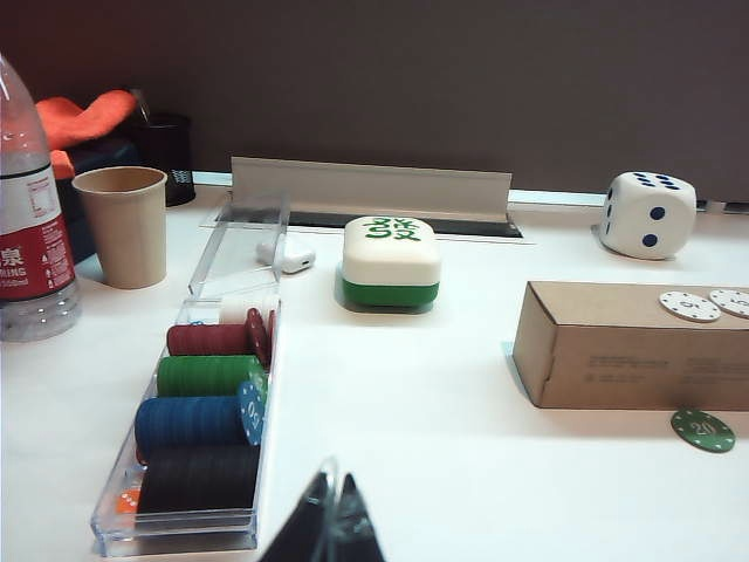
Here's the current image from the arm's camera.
lateral gap from the gripper to the box at <597, 345>: 5.7 in to the right
the green chip at <695, 426> left-right relation to gripper: right
camera-to-green chip at <695, 426> distance: 14.1 in
